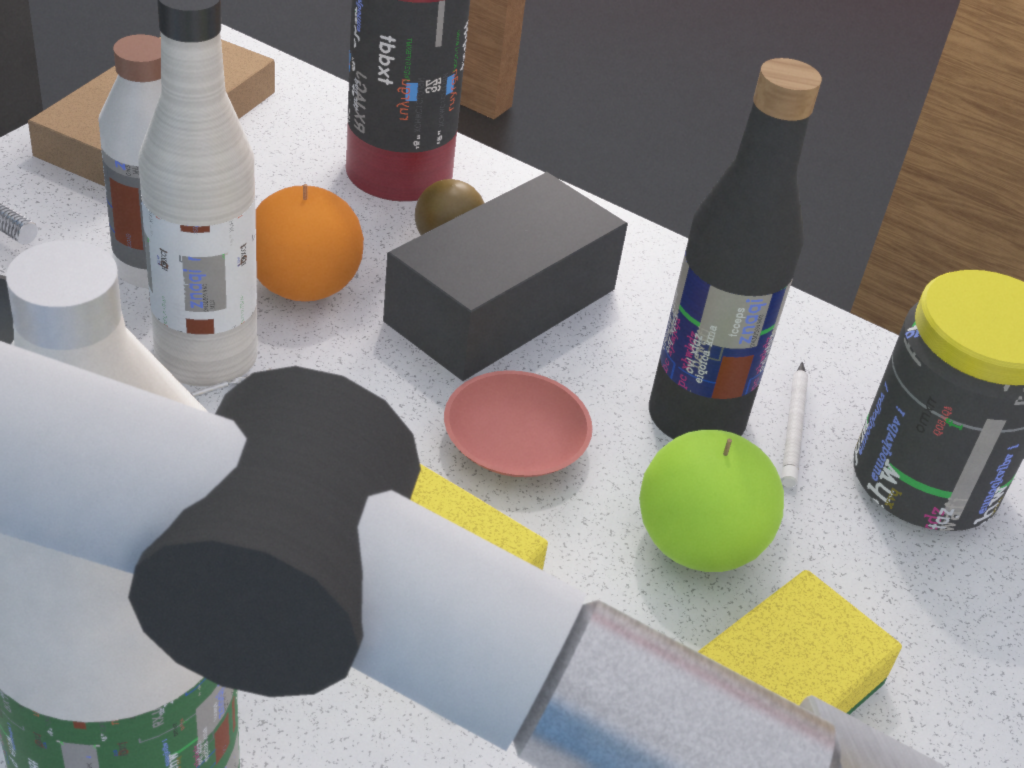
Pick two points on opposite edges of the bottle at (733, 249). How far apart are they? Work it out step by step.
Physical size ≈ 5.9 cm
Opposite edges: (688, 238), (796, 265)
Size in the image = √((796 - 688)² + (265 - 238)²) = 111 px
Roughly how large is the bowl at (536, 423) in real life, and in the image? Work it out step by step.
Physical size ≈ 8.4 cm
Opposite edges: (444, 423), (591, 423)
Size in the image = 591 - 444 = 147 px
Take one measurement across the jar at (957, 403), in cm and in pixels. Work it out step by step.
Physical size ≈ 14.5 cm
Opposite edges: (911, 523), (1007, 276)
Size in the image = √((1007 - 911)² + (523 - 276)²) = 265 px
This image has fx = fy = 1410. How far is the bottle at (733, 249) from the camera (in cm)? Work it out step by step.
Distance = focal length × physical size / size in the image = 1410 × 5.9 / 111 = 74.9 cm
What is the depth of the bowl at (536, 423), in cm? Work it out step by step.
Distance = focal length × physical size / size in the image = 1410 × 8.4 / 147 = 80.6 cm
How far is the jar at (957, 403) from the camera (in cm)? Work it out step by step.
Distance = focal length × physical size / size in the image = 1410 × 14.5 / 265 = 77.2 cm
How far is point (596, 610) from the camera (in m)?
0.317
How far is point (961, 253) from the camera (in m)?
2.079
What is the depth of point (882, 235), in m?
2.137
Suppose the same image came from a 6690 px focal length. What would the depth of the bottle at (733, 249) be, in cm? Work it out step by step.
Distance = focal length × physical size / size in the image = 6690 × 5.9 / 111 = 355.6 cm
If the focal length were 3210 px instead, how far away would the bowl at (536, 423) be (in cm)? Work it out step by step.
Distance = focal length × physical size / size in the image = 3210 × 8.4 / 147 = 183.4 cm
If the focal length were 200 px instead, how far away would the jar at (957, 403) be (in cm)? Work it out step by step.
Distance = focal length × physical size / size in the image = 200 × 14.5 / 265 = 10.9 cm
